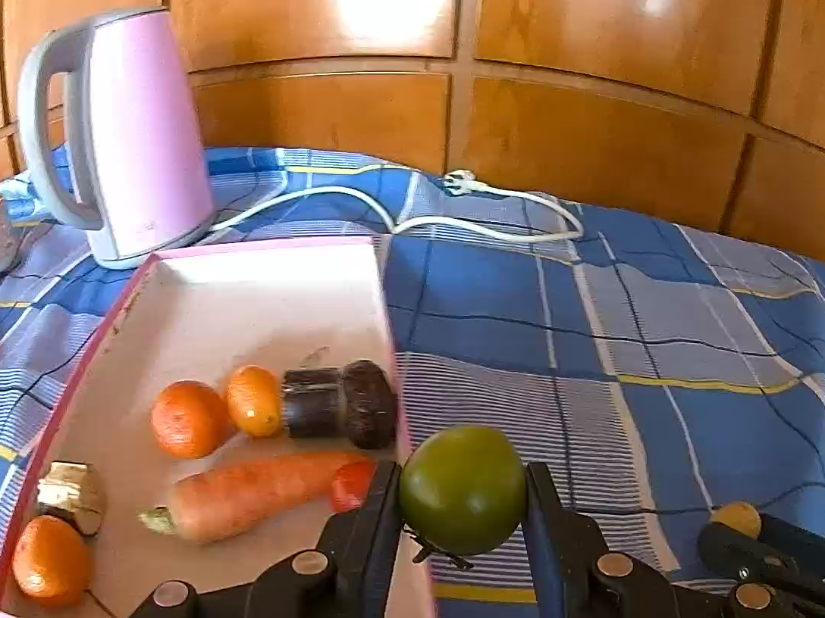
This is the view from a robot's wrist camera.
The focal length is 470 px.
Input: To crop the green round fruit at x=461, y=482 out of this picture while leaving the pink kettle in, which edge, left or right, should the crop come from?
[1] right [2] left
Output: 1
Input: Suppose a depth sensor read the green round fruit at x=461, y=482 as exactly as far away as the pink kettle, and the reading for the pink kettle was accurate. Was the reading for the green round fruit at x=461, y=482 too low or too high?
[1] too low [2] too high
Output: 2
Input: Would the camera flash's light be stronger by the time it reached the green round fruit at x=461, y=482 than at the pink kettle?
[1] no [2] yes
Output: 2
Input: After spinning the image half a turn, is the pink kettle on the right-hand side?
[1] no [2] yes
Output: 2
